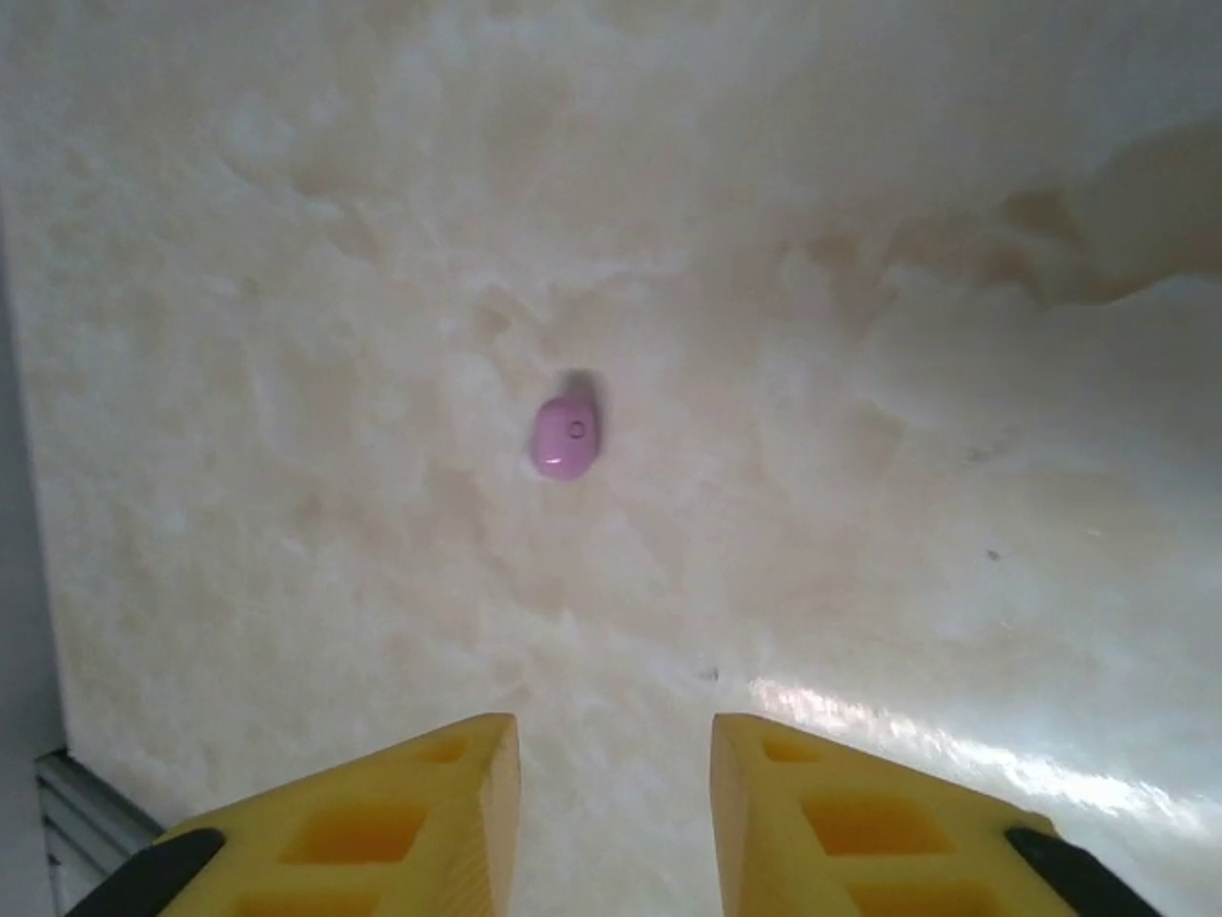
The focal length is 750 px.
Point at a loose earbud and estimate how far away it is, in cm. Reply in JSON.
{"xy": [568, 436], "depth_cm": 18.6}
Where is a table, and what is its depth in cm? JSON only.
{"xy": [955, 480], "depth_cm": 14.6}
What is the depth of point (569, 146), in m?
0.19
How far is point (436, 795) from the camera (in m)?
0.07
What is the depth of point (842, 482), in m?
0.16
